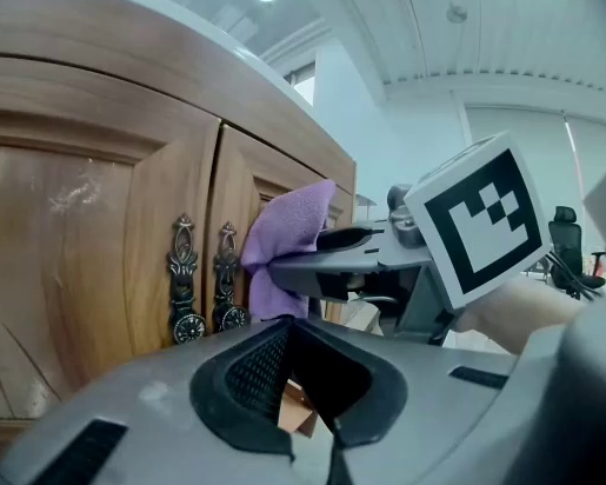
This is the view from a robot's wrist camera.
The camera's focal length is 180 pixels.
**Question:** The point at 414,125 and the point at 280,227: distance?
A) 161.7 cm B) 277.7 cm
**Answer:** B)

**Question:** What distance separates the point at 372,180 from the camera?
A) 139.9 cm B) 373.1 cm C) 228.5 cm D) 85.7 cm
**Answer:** C)

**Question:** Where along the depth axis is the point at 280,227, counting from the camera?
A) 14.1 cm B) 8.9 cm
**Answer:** A)

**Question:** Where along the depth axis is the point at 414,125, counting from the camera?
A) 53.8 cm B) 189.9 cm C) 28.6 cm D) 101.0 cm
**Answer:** B)

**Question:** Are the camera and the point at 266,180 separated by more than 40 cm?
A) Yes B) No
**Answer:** B)

